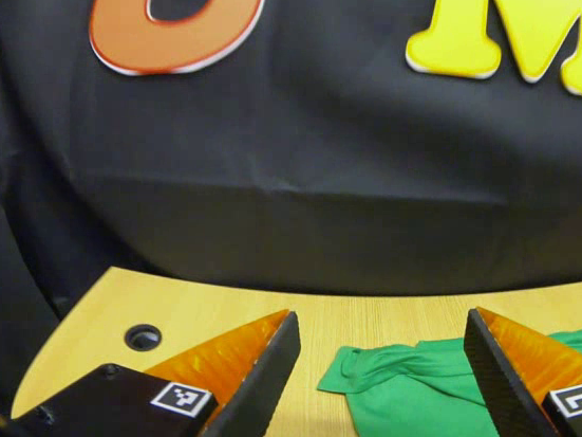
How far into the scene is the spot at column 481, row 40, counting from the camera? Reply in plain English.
Seen from the camera, the spot at column 481, row 40 lies at a depth of 27.2 cm.
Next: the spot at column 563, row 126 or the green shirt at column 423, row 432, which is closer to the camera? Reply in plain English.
Between the spot at column 563, row 126 and the green shirt at column 423, row 432, the one that comes first in depth is the green shirt at column 423, row 432.
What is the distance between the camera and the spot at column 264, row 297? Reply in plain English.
Seen from the camera, the spot at column 264, row 297 lies at a depth of 46.5 cm.
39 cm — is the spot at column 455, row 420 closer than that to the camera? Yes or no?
yes
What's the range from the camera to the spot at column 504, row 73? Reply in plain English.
From where the picture was taken, the spot at column 504, row 73 is about 28.4 cm away.
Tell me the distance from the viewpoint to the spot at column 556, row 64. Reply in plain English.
Seen from the camera, the spot at column 556, row 64 lies at a depth of 25.8 cm.
